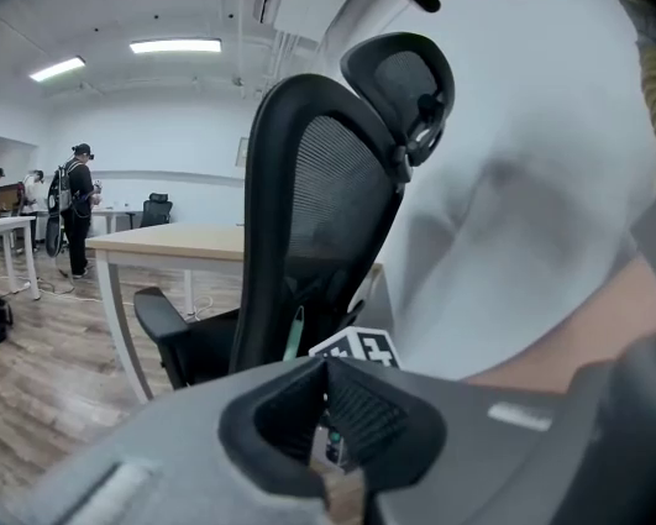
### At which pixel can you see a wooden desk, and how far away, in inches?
(168, 243), 17.8 inches

